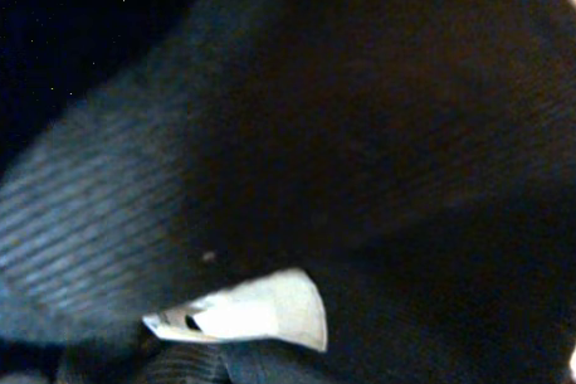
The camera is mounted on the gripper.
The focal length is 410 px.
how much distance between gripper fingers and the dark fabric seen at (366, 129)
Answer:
From the fingertips, the distance to the dark fabric seen at (366, 129) comes to 5.7 cm.
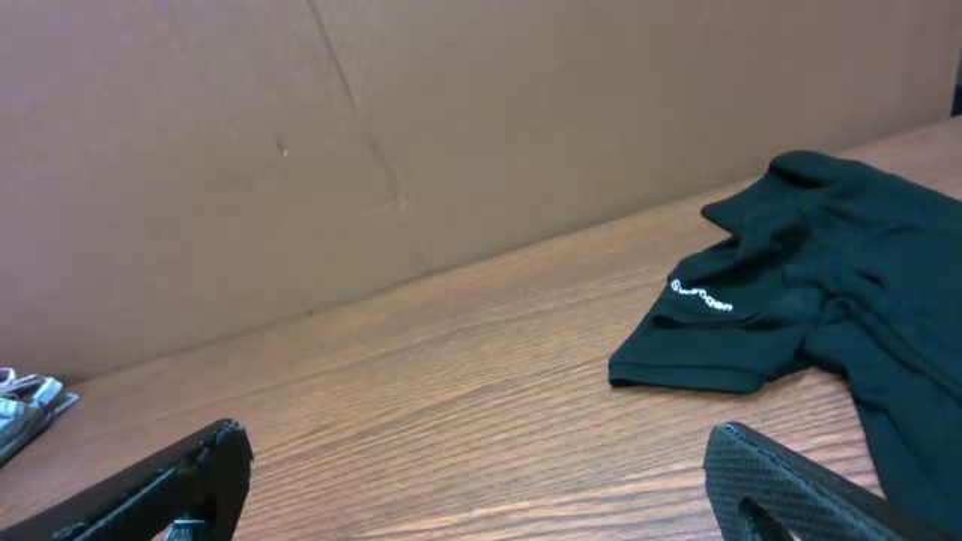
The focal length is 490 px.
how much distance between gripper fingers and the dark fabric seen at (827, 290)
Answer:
From the fingertips, the distance to the dark fabric seen at (827, 290) comes to 34.9 cm.
